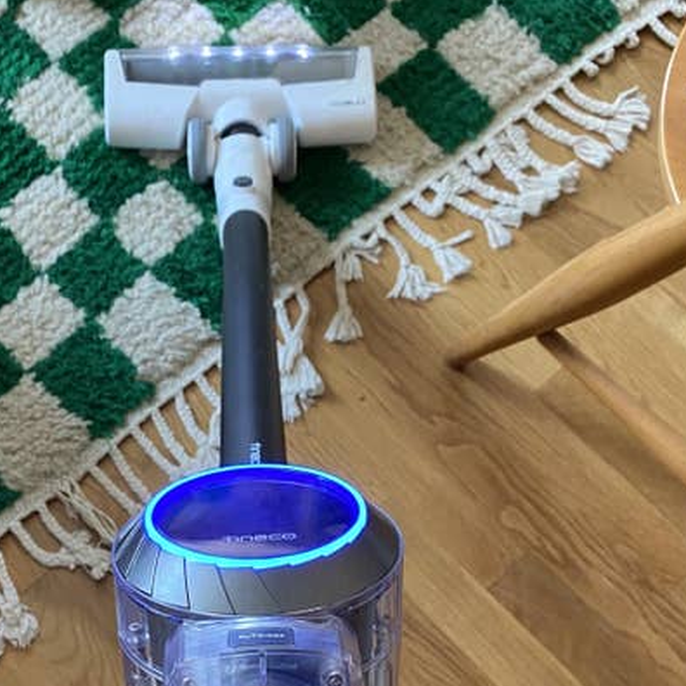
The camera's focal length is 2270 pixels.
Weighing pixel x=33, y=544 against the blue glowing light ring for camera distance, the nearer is the blue glowing light ring.
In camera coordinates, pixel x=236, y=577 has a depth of 93 centimetres.
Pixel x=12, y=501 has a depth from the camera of 134 centimetres.
